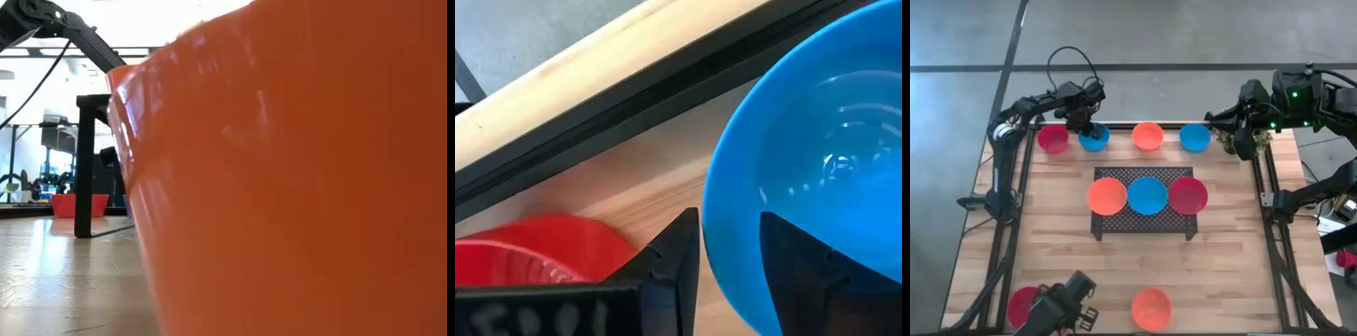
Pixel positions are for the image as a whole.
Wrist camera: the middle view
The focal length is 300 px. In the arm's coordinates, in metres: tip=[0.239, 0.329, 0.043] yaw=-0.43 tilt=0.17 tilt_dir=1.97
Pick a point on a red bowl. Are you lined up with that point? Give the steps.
Red bowl: pixel (508, 261)
Spot straight below the gripper: (733, 223)
Gap right in the image ≈ -0.123 m
Gap up in the image ≈ -0.042 m
Image right, in the arm's axes = (cos(yaw), sin(yaw)) = (cos(-0.43), sin(-0.43)) = (0.909, -0.417)
Image up, in the arm's axes = (-sin(yaw), cos(yaw)) = (0.417, 0.909)
Move = gap right × image right + gap up × image up = -0.123 × (0.909, -0.417) + (-0.042) × (0.417, 0.909) = (-0.129, 0.013) m
Goal = tip + move = (0.239, 0.329) + (-0.129, 0.013) = (0.110, 0.342) m
Distance to move = √((-0.129)² + 0.013²) = 0.130 m
Lined up (within 0.02 m)? 0.130 ≥ 0.02, so no
